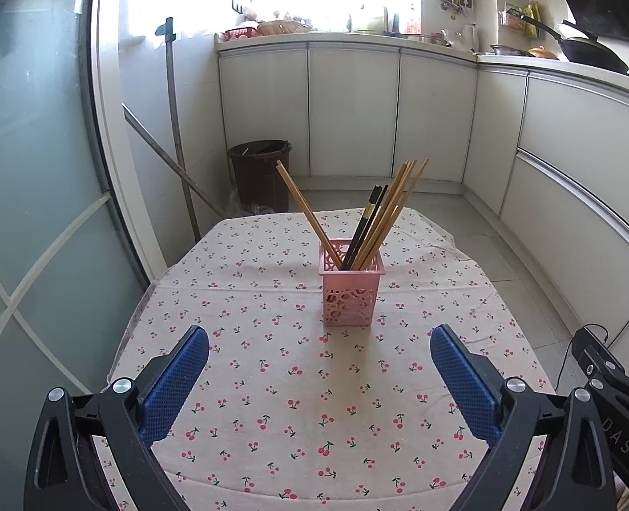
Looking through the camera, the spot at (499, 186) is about 943 millimetres away.
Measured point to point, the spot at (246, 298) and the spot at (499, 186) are 1091 millimetres apart.
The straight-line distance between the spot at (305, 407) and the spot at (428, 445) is 145 millimetres.
